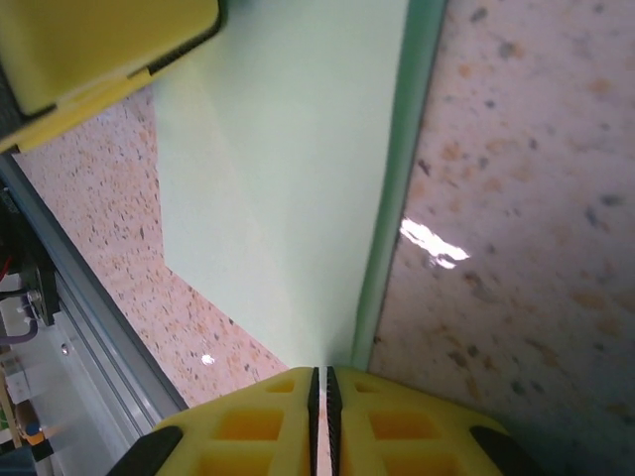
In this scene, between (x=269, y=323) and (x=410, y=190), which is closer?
(x=410, y=190)

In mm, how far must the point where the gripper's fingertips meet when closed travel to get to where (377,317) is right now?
25

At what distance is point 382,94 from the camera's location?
0.066 m

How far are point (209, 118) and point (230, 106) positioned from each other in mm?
11

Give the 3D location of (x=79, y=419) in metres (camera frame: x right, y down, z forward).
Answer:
(-0.235, 0.175, 0.377)

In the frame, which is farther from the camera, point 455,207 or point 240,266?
point 240,266

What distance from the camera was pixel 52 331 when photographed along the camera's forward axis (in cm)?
35.7

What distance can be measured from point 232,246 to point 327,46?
0.198 feet

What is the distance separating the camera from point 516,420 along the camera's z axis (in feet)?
0.212

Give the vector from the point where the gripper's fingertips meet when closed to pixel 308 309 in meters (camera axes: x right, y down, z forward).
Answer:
(-0.004, -0.018, 0.001)

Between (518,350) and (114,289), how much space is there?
196 mm

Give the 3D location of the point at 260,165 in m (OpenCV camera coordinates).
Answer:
(-0.014, -0.018, 0.093)

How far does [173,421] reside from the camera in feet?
0.212

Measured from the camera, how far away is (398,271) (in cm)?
7.4

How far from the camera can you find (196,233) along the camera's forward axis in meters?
0.125

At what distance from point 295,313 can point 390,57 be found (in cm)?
6.2

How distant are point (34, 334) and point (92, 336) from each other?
0.592ft

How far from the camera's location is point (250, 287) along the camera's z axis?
0.360ft

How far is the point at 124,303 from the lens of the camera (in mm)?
196

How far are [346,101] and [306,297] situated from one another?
1.80 inches

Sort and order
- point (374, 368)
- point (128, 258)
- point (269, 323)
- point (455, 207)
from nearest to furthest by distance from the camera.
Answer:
point (455, 207) → point (374, 368) → point (269, 323) → point (128, 258)

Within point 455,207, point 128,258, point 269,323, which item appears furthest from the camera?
point 128,258

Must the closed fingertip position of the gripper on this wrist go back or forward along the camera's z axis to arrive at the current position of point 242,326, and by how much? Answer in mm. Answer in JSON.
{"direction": "forward", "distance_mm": 26}

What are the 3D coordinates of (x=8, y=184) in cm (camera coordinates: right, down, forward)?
(-28.0, -5.1, 34.6)

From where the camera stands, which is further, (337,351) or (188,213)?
(188,213)

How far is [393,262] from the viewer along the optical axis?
0.074 meters

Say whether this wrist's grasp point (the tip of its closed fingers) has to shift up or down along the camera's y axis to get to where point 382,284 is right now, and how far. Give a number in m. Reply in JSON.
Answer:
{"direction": "up", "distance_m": 0.026}
